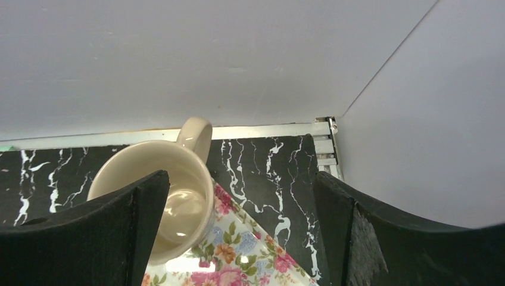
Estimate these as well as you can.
**Question:** Distance of the big beige ceramic cup from the gripper fingertips? Roughly is fine.
**Answer:** Something like 3 inches.

**Question:** Is the floral tray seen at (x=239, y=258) less than 3 inches from where the fingers end?
**Answer:** No

